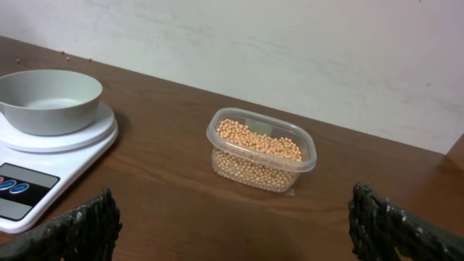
- In the direction the fingers point, how far is the scale near (44, 160) ahead of the jaws? Roughly is fine.
- about 16 cm
- How far must I push the gripper forward so the fingertips line up with the scoop near (48, 97)? Roughly is fine.
- about 26 cm
- Is the scale near (44, 160) sitting left or right of the fingertips?
- left
